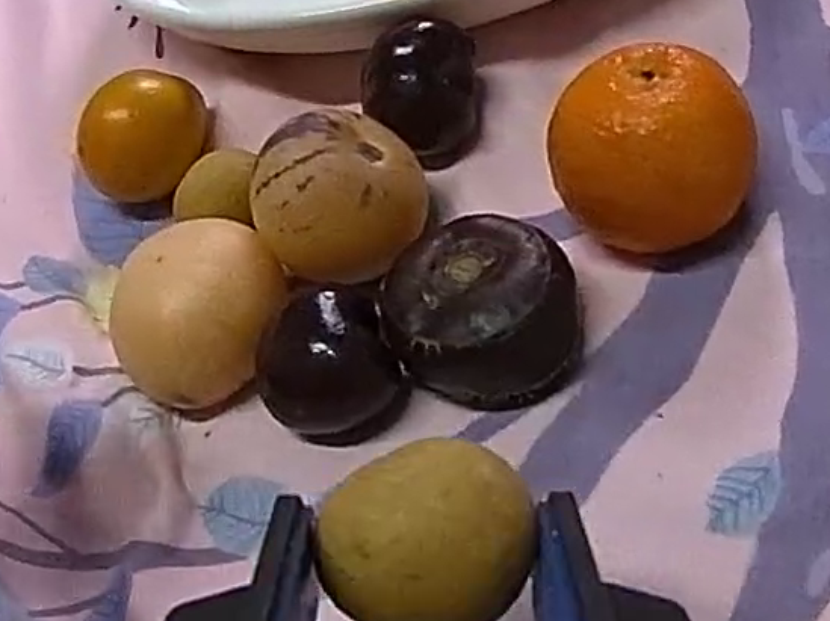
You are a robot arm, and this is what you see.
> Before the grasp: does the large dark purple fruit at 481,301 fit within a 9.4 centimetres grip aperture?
yes
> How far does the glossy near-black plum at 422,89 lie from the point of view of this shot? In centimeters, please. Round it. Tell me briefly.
23 centimetres, roughly.
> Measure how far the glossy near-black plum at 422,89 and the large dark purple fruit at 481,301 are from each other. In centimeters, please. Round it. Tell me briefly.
Close to 7 centimetres.
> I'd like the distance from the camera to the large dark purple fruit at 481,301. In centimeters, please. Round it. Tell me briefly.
Somewhere near 18 centimetres.
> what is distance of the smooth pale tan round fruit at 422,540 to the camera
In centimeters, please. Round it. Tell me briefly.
11 centimetres, roughly.
